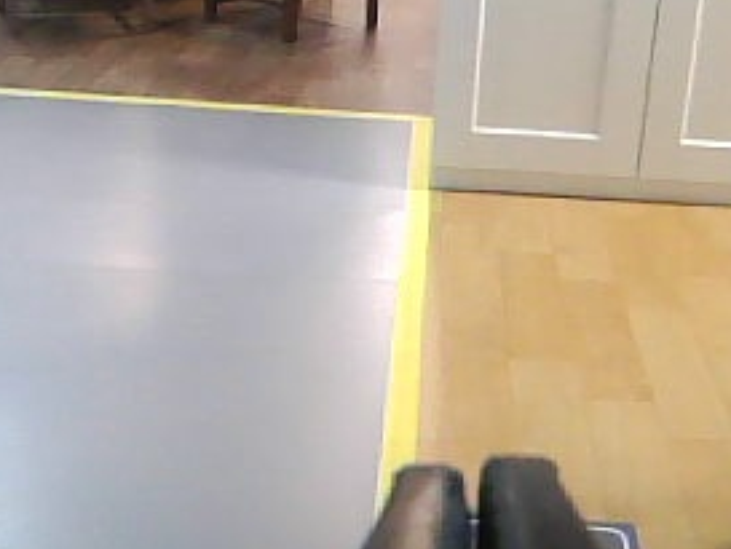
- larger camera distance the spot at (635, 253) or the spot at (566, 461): spot at (635, 253)
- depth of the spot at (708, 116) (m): 3.01
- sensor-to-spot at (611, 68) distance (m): 2.99
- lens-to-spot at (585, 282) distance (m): 2.62
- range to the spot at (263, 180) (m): 3.11
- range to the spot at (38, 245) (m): 2.75
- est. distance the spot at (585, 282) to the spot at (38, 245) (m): 1.11
